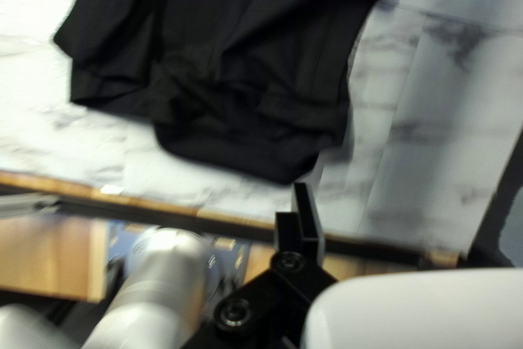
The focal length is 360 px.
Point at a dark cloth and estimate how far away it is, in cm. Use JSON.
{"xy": [225, 67], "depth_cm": 39.1}
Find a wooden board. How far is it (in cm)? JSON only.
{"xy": [35, 254], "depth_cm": 49.4}
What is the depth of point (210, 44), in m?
0.40
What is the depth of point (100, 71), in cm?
39.0
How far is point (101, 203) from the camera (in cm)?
46.4
